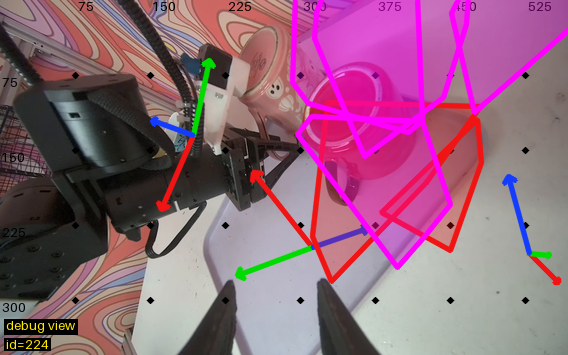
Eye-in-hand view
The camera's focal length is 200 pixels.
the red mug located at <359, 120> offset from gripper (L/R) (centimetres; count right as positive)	+7.2
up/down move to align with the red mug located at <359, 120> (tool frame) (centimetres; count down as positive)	-5.4
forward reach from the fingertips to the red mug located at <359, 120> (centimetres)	9.8
